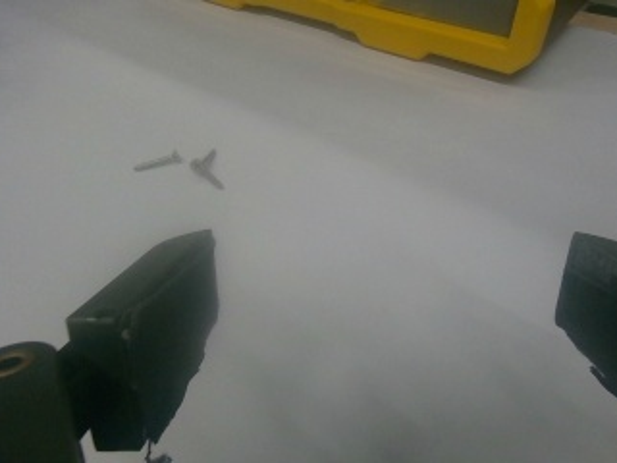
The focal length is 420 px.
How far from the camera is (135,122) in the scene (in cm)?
27.1

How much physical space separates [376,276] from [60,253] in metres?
0.143

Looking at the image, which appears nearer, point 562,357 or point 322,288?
point 562,357

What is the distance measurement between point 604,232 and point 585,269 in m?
0.126

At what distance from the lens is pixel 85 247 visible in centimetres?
20.1

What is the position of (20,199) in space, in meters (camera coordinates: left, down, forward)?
(0.148, -0.016, 0.229)

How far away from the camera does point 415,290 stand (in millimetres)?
167

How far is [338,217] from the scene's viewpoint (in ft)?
0.651

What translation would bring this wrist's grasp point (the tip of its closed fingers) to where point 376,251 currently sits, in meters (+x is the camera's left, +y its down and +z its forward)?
(-0.012, 0.002, 0.071)

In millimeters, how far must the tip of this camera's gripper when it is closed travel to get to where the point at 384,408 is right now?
59

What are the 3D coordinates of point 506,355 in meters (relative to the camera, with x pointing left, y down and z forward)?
(-0.071, 0.045, 0.144)

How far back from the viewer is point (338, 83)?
0.285 m

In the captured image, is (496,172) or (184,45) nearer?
(496,172)

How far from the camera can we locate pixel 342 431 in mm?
135

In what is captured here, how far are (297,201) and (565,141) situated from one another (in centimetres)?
15.3

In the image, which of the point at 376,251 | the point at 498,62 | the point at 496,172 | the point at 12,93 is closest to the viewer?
the point at 376,251

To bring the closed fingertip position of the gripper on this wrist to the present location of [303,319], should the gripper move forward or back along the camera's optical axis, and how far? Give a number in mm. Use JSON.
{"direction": "forward", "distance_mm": 52}

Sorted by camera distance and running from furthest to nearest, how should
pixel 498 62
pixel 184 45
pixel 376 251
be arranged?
1. pixel 184 45
2. pixel 498 62
3. pixel 376 251

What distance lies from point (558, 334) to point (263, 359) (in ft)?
0.357

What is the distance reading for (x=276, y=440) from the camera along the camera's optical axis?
0.135 metres

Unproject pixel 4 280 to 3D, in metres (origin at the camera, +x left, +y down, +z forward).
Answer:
(0.130, 0.021, 0.192)

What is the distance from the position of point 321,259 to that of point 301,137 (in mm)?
92

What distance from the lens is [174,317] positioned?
0.241ft

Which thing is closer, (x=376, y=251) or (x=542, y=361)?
(x=542, y=361)

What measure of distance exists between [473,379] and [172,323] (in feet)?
0.362

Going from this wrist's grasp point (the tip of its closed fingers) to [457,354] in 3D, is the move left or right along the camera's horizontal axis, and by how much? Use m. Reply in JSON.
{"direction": "right", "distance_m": 0.035}

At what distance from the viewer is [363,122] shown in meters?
0.250
